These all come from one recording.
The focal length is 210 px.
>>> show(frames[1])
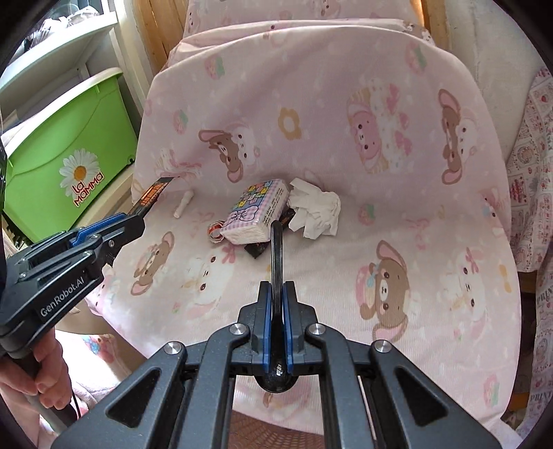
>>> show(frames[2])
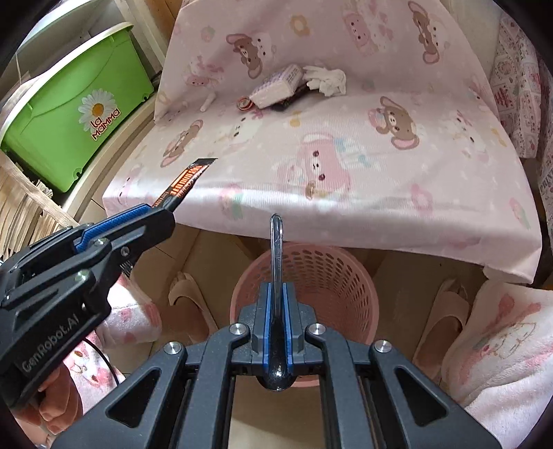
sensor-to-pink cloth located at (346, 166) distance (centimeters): 16
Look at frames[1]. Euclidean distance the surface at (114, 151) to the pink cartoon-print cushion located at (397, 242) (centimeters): 60
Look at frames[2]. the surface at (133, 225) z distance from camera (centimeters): 9
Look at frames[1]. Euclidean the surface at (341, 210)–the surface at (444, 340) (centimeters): 17
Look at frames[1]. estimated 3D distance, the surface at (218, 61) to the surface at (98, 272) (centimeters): 22
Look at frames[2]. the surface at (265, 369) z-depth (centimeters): 7
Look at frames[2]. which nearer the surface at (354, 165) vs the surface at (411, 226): surface at (411, 226)
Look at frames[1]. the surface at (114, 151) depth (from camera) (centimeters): 39
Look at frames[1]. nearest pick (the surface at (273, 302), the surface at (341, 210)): surface at (273, 302)
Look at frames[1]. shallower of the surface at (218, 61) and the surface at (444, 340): surface at (444, 340)
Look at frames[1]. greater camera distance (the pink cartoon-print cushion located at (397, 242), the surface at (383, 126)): pink cartoon-print cushion located at (397, 242)
